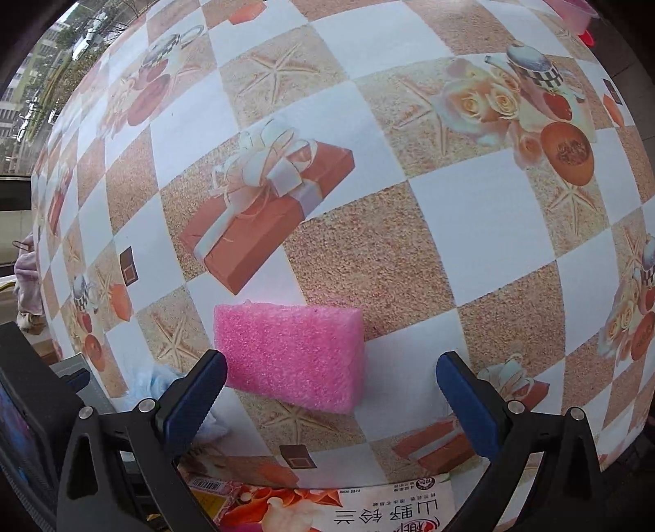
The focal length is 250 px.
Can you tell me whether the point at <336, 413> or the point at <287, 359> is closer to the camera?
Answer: The point at <287, 359>.
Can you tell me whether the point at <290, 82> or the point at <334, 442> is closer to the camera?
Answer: The point at <290, 82>.
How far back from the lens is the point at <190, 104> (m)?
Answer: 0.117m.
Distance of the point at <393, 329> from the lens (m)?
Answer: 0.114m.
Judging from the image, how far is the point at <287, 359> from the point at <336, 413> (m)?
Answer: 0.051m.
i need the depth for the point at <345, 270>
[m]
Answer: 0.115m.
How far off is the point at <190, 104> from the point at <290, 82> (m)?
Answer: 0.071m.
